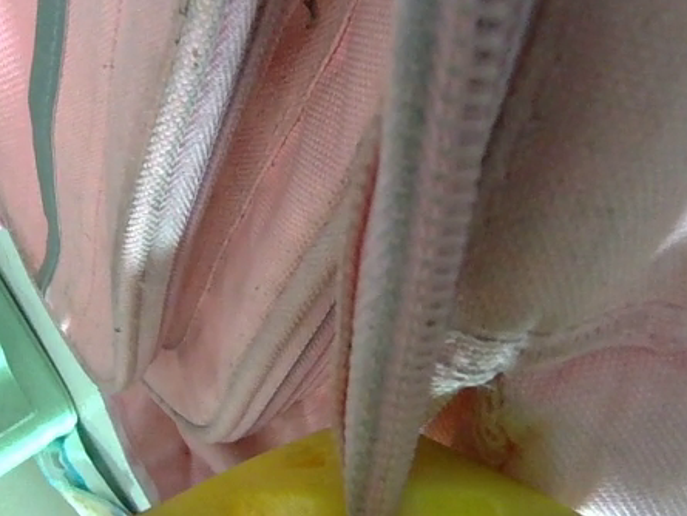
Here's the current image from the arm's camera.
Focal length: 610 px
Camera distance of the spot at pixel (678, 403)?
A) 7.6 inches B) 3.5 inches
B) 3.5 inches
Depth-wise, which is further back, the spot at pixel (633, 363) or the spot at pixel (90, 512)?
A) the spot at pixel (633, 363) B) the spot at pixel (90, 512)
B) the spot at pixel (90, 512)
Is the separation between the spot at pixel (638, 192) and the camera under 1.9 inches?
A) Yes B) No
B) No
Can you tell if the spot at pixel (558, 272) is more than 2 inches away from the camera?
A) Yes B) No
A) Yes
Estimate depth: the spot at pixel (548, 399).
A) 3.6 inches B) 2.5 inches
A) 3.6 inches
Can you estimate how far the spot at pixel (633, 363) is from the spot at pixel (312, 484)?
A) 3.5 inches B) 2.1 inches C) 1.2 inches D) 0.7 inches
B) 2.1 inches
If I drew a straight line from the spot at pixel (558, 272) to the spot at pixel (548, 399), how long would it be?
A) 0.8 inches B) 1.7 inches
A) 0.8 inches
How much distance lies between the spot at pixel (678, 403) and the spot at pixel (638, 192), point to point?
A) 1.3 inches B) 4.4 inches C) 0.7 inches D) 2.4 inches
A) 1.3 inches
